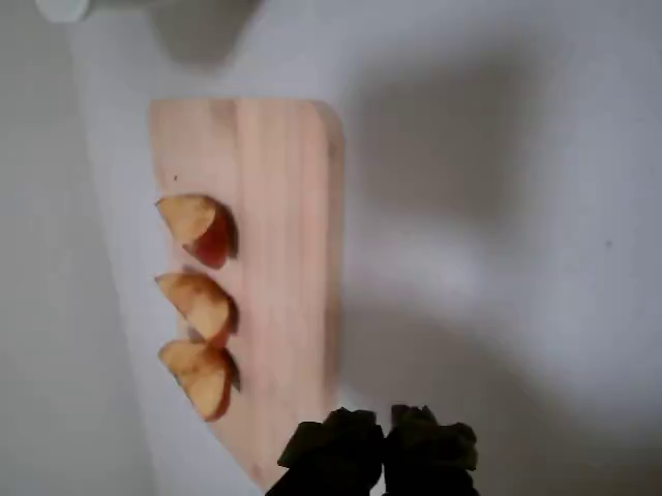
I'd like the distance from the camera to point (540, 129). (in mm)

~64 mm

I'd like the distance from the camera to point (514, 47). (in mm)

~63 mm

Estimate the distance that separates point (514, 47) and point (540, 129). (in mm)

~15 mm

